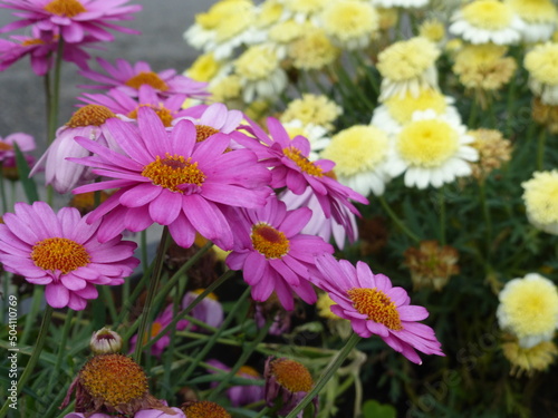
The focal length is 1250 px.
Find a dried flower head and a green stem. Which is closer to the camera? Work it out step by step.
Dried flower head: pixel (431, 264), depth ≈ 58.8 cm
Green stem: pixel (151, 293), depth ≈ 37.5 cm
Comparison: 37.5 < 58.8
Closer to the camera: green stem
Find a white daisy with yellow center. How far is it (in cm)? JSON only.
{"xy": [432, 151], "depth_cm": 57.2}
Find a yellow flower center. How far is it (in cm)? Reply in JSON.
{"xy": [114, 379], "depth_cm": 35.2}
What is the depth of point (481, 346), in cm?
66.0
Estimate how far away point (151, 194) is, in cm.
36.5
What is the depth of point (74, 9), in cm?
51.0
